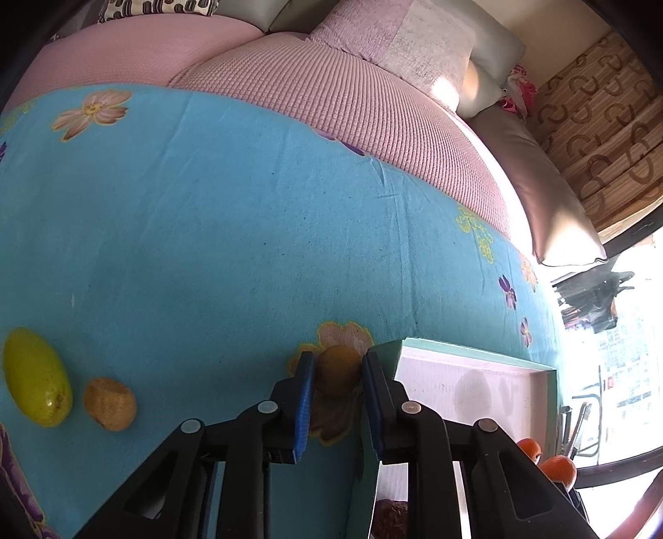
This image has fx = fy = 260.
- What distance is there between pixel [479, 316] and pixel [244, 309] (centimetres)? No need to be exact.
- 20 cm
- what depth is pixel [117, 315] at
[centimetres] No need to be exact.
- 9 cm
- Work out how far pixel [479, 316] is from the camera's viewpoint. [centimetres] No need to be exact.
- 21 cm
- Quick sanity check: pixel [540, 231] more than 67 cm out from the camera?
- no
